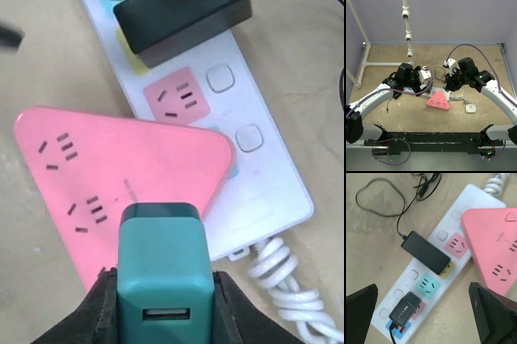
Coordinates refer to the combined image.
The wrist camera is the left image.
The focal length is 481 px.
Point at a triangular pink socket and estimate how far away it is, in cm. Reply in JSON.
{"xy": [123, 163], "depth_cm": 28.1}
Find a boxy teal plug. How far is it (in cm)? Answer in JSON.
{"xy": [166, 295], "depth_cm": 10.8}
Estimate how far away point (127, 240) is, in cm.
13.6
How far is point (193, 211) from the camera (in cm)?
15.1
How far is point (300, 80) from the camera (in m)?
0.324
